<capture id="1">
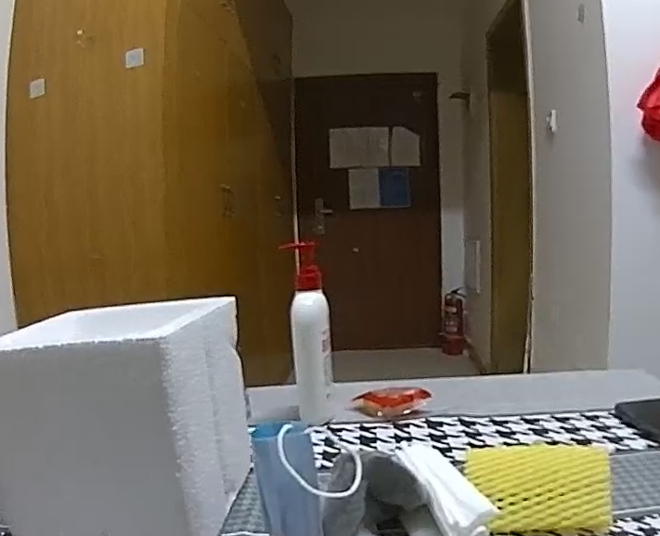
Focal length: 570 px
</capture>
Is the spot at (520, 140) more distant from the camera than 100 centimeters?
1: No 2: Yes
2
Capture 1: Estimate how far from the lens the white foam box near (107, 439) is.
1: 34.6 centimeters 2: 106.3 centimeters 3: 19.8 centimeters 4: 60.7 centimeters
1
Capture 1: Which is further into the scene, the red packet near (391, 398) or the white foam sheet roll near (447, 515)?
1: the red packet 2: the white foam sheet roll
1
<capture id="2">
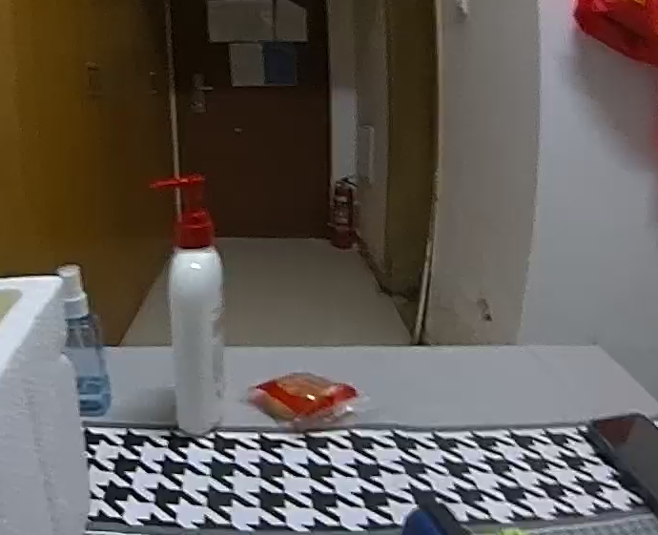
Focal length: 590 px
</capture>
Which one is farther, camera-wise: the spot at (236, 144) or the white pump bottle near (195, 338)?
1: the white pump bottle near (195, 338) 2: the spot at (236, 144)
2
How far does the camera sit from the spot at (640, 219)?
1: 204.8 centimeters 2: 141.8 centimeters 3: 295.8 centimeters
2
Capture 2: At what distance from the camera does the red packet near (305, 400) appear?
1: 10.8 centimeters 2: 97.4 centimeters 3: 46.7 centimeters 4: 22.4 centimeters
3
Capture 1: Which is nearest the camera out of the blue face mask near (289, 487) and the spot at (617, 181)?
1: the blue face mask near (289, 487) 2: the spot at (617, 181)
1
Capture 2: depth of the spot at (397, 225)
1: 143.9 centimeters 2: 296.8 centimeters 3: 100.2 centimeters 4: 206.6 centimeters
2
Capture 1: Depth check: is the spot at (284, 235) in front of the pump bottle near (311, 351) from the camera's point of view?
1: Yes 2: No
2
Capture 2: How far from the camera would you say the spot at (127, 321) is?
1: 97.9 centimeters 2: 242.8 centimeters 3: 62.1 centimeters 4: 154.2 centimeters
2
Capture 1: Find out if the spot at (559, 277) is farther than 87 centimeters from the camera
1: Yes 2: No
1
